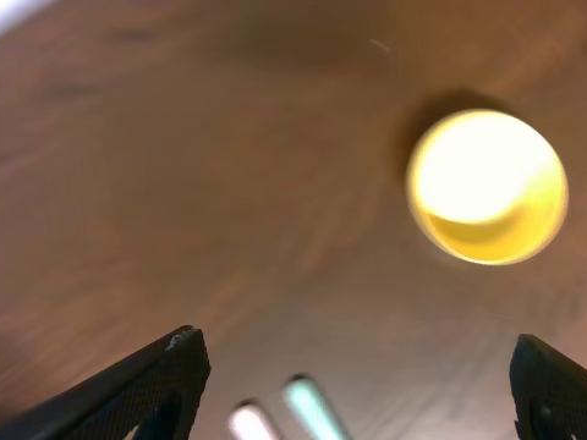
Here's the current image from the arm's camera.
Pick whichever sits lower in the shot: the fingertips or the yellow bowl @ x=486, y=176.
the fingertips

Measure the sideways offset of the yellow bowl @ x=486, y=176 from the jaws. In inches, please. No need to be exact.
5 in to the right

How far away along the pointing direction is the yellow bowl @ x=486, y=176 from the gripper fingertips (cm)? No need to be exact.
27 cm

